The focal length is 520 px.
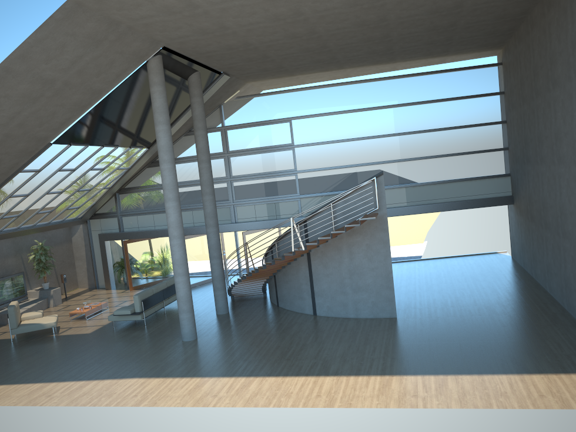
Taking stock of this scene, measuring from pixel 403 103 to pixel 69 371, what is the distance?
42.6 ft

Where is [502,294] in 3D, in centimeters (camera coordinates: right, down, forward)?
(574, 209, 1401)

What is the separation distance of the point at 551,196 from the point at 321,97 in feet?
27.2

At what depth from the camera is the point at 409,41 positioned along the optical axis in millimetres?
14619

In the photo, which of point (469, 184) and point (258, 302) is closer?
point (258, 302)

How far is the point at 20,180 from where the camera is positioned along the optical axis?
14.0 metres

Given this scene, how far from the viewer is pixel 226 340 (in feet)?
41.3

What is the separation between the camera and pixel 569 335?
10436 millimetres

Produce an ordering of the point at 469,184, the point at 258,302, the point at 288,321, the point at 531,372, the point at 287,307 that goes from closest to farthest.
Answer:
the point at 531,372 < the point at 288,321 < the point at 287,307 < the point at 258,302 < the point at 469,184

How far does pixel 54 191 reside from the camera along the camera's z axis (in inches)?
641

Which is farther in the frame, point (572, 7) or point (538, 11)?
point (538, 11)

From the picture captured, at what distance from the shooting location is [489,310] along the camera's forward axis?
41.6ft

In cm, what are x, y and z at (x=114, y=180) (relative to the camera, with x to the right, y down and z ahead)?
(-626, -129, 1874)

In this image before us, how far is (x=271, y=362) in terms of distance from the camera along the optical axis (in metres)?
10.7

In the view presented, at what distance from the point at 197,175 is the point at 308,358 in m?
10.2

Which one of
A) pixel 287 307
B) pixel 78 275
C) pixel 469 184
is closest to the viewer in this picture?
pixel 287 307

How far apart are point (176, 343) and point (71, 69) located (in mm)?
6699

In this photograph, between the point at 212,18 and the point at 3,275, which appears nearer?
the point at 212,18

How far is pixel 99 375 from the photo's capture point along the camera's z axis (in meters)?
11.0

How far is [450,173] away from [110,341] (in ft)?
39.6

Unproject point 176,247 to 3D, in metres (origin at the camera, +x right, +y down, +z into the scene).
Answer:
(-2.71, 0.77, 12.64)

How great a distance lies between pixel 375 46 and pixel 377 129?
3657 millimetres

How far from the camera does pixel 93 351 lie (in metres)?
12.8
